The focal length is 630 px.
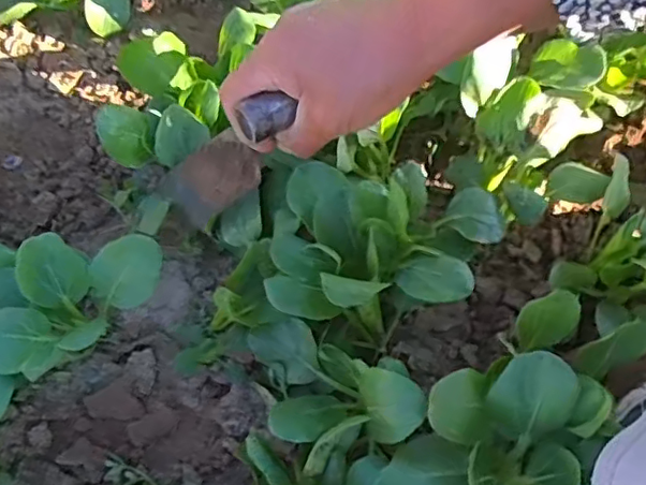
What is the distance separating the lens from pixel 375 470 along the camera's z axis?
42.6 cm

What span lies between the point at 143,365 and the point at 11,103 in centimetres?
29.8

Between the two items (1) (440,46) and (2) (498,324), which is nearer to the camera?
(1) (440,46)

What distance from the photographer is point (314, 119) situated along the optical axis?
345 millimetres

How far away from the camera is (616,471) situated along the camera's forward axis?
0.28 metres

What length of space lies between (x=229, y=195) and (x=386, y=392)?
19.9cm

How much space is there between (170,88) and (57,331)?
209 millimetres

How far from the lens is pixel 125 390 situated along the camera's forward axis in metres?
0.51

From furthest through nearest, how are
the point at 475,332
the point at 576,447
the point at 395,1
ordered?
the point at 475,332 > the point at 576,447 > the point at 395,1

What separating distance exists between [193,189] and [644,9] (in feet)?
1.14

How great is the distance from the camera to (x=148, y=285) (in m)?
0.47

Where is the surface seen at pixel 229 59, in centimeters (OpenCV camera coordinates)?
(-7.7, -15.0, 51.9)

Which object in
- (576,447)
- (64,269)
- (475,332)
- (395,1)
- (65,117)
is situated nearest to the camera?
(395,1)

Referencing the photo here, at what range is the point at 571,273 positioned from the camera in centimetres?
47.7

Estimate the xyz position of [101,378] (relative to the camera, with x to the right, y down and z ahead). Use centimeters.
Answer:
(-18.0, 11.0, 51.4)

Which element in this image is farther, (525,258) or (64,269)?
(525,258)

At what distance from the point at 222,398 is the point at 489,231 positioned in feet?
0.82

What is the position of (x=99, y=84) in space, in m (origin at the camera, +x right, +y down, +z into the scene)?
(-0.218, -0.154, 0.616)

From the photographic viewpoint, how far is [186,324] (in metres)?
0.53

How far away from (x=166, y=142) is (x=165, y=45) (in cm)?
7.8

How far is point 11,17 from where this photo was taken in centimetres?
62.7

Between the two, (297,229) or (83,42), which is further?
(83,42)

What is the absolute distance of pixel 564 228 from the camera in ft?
1.86
